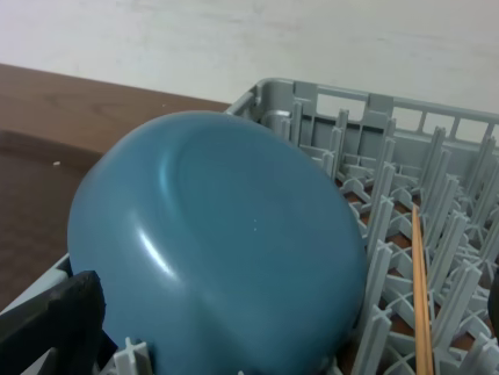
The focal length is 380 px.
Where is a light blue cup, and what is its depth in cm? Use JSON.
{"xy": [212, 230], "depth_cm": 19.4}
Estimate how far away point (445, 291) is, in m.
0.31
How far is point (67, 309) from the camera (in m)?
0.08
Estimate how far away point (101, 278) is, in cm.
17.7
